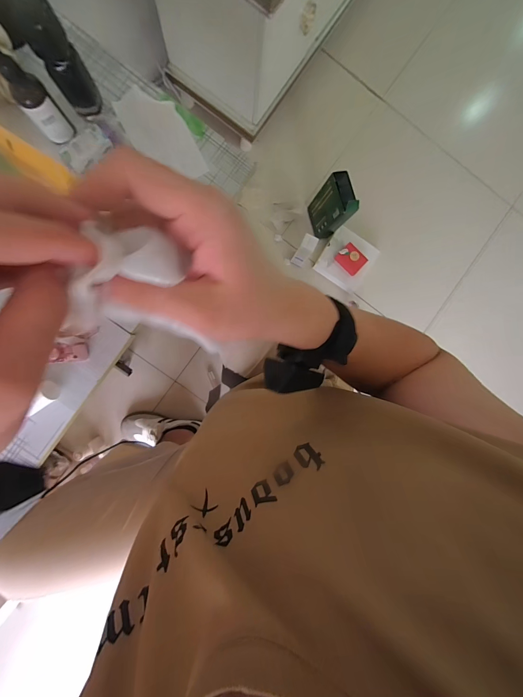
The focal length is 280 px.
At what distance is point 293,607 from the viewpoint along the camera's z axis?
0.498 ft

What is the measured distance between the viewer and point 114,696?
0.185 m

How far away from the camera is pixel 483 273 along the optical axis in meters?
1.341

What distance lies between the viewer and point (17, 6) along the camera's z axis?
270 millimetres

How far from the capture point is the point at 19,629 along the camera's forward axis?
0.843 m

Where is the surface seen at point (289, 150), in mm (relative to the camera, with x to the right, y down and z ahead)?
(96, -664, 941)

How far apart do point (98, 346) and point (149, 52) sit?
908 millimetres

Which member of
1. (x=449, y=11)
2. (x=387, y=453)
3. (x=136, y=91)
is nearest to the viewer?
(x=387, y=453)

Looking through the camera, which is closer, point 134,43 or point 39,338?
point 39,338

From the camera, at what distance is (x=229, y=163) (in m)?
0.400

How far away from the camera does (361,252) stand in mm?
934

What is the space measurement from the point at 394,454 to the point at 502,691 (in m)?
0.115

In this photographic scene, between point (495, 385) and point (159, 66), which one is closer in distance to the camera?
point (159, 66)

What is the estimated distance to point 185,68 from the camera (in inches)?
30.94

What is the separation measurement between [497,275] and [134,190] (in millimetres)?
1643

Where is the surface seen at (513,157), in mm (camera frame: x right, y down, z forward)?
(1041, -790, 1160)

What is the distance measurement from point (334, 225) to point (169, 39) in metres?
0.654

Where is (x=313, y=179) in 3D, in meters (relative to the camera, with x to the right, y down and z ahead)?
(0.181, -0.585, 0.968)

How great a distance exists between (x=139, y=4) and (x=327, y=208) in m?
0.676

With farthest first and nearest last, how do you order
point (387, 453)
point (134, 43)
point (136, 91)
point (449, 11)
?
point (449, 11) → point (134, 43) → point (136, 91) → point (387, 453)

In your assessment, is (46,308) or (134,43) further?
(134,43)

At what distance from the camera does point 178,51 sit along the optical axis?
2.465 feet

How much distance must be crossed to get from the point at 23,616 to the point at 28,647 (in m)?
0.081
